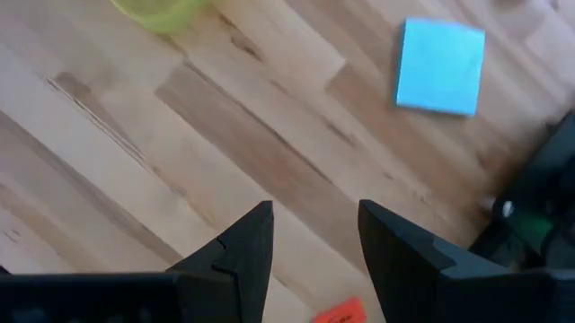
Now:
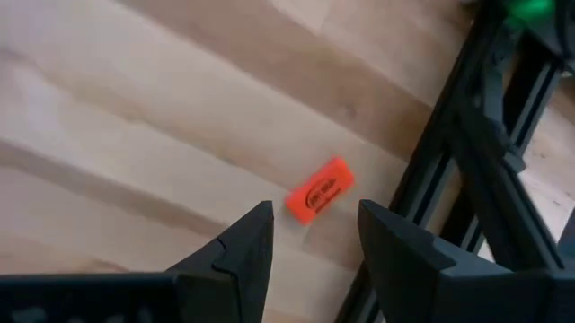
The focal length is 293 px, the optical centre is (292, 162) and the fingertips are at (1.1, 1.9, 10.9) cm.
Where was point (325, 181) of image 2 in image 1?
[343, 314]
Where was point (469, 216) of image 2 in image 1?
out of view
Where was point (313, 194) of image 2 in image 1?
[333, 321]
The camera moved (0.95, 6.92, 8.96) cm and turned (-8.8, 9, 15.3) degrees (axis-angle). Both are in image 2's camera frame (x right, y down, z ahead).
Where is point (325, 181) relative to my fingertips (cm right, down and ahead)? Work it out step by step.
Match in image 1: (343, 314)
Lens distortion: small
With the camera's turn undone = (343, 314) rotated by (8.8, -9, -15.3) degrees = (325, 247)
Parallax in y = 247 - 181 = 66 px
Pixels from centre = 247 - 162 = 85 px
Depth = (focal length * move down - pixels from centre * move ahead) / parallax = (293 * 6.92 - 85 * 8.96) / 66 = (2027.56 - 761.6) / 66 = 1265.96 / 66 = 19.2 cm
Right of the camera = (x - centre x) * depth / focal length = (325 - 292) * 19.2 / 293 = 2.2 cm
Down from the camera = (y - centre y) * depth / focal length = (181 - 162) * 19.2 / 293 = 1.2 cm
Offset = (right, down, depth) - fingertips = (2.2, 1.2, 19.2) - (1.1, 1.9, 10.9) = (1.1, -0.7, 8.3) cm
Between the fingers? no
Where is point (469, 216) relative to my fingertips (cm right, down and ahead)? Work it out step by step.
Match in image 1: out of view, so can't triangulate
Depth by eye ≈ 22.2 cm
Right of the camera ≈ 13.6 cm
Down from the camera ≈ 4.1 cm
Offset = (right, down, depth) - fingertips = (13.6, 4.1, 22.2) - (1.1, 1.9, 10.9) = (12.5, 2.2, 11.3) cm
Between the fingers? no
